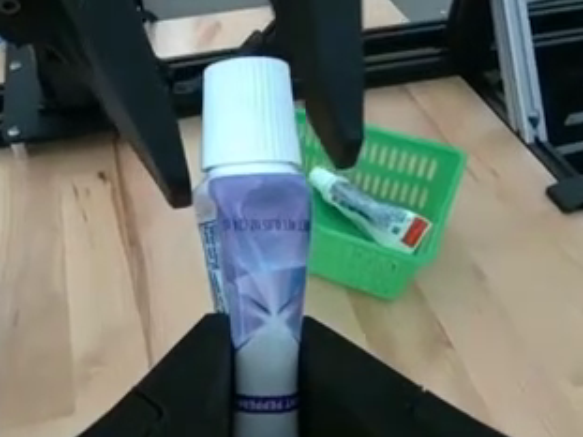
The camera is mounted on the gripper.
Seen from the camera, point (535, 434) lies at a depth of 0.348 meters.
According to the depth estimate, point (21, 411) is 0.329 meters from the camera.
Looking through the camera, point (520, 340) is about 0.392 meters away.
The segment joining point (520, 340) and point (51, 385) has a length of 0.287 meters.
